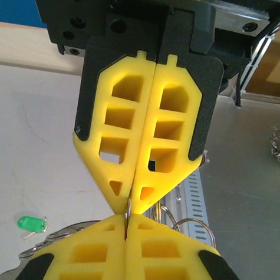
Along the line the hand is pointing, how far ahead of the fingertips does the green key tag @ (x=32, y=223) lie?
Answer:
Approx. 22.5 cm
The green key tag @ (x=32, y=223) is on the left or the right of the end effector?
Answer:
Left
